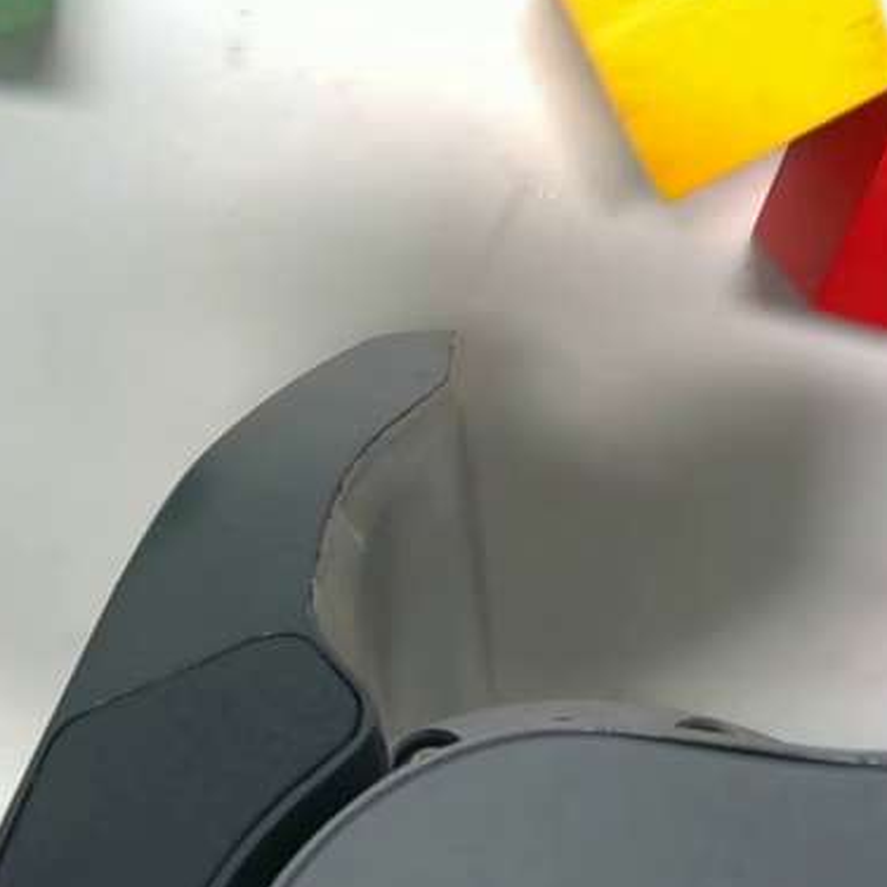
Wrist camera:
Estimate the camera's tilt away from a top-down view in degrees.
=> 31
